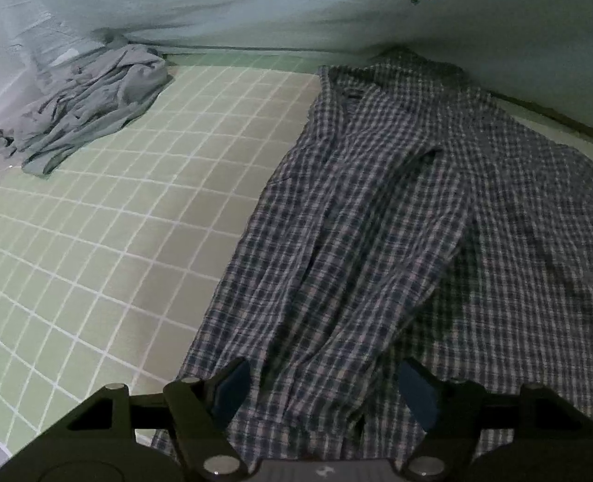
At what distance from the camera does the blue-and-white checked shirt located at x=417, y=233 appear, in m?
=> 0.244
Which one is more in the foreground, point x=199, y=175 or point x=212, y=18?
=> point x=199, y=175
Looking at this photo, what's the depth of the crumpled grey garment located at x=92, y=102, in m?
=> 0.445
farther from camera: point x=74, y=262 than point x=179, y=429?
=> Yes
